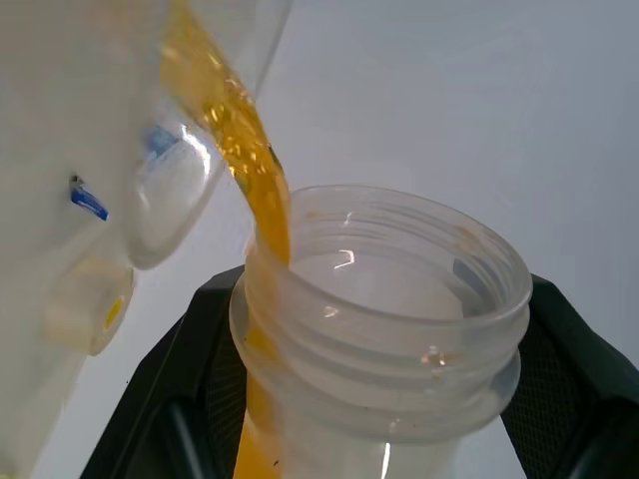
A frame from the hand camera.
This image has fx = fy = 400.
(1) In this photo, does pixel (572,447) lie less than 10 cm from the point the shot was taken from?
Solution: Yes
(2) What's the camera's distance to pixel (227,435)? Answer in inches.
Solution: Pixel (227,435) sits about 3 in away.
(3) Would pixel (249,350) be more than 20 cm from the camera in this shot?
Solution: No
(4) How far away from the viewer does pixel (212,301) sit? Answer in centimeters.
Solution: Depth: 7 cm.
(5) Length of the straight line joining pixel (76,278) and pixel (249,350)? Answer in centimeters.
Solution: roughly 45 cm
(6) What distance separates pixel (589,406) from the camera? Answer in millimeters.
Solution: 61 mm from the camera.
